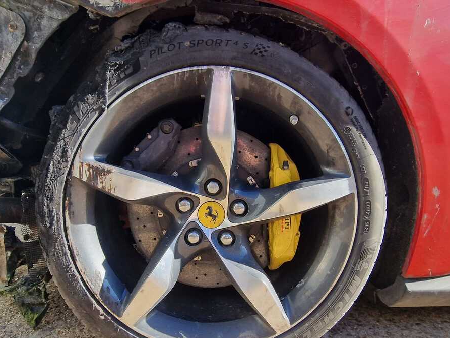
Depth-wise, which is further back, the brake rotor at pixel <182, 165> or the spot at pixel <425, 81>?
the brake rotor at pixel <182, 165>

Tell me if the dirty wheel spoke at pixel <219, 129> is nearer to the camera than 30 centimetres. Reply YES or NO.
NO

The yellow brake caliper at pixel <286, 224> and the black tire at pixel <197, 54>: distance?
38.9 centimetres

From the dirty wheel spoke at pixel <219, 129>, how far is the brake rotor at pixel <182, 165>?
17.3 centimetres

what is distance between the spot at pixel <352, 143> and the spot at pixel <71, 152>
53.2 centimetres

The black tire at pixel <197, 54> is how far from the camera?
75.0 centimetres

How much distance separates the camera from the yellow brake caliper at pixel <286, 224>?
86.6 centimetres

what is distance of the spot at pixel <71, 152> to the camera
75.9 centimetres

